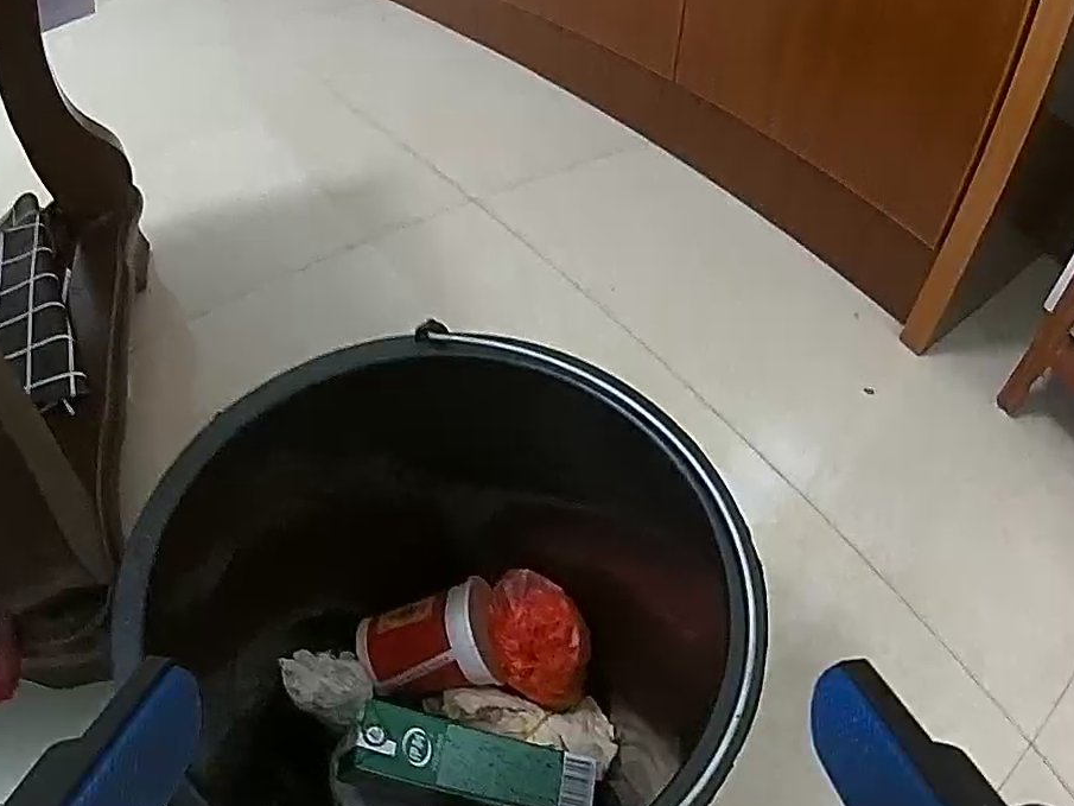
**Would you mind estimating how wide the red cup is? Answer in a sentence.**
It's about 2.2 inches across.

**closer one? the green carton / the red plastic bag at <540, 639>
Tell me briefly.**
The green carton.

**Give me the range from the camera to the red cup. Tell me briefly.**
Somewhere near 16.2 inches.

